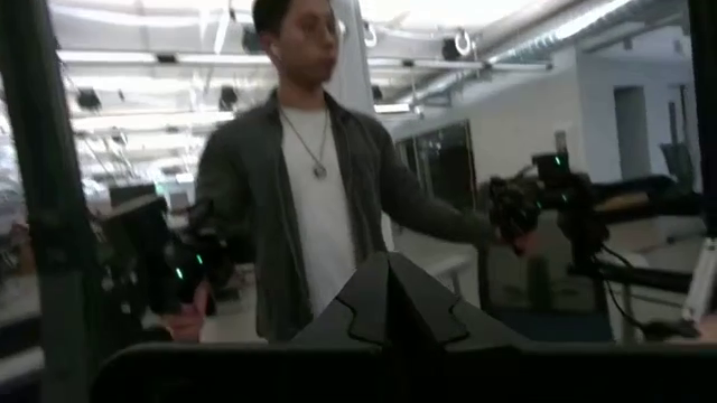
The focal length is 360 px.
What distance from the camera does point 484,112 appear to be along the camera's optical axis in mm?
4958

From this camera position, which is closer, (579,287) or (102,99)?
(579,287)

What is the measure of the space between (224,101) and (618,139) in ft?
16.096

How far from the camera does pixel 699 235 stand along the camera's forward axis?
2.125 feet

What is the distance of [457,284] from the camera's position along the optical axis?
1.655 meters

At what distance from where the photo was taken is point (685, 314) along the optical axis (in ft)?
1.887

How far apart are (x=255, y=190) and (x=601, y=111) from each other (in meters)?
5.024

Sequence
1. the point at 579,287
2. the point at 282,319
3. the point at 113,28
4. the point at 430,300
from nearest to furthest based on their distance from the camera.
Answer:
1. the point at 430,300
2. the point at 282,319
3. the point at 579,287
4. the point at 113,28

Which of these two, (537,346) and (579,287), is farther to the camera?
(579,287)

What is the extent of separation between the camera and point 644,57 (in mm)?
4370

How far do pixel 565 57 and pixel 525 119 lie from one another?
2.829 ft

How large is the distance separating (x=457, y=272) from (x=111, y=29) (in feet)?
13.095

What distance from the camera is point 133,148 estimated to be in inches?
175.20

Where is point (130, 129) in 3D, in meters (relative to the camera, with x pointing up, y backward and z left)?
(0.916, -4.405, 2.752)

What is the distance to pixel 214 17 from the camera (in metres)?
3.649

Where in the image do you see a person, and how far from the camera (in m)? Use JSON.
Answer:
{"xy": [297, 180], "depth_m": 0.747}

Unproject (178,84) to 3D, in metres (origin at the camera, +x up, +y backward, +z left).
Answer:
(1.453, -4.384, 2.151)

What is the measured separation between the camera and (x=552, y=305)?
64.38 inches
